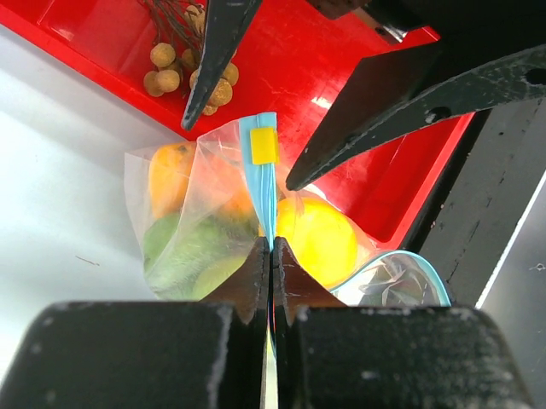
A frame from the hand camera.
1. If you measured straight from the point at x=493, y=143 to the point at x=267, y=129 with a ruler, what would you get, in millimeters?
~427 mm
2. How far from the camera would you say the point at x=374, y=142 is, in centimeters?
~14.0 cm
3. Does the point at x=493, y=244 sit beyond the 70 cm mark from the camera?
no
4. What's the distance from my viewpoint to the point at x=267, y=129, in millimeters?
~136 mm
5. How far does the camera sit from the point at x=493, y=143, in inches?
~17.4 in
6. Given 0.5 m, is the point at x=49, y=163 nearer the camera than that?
yes
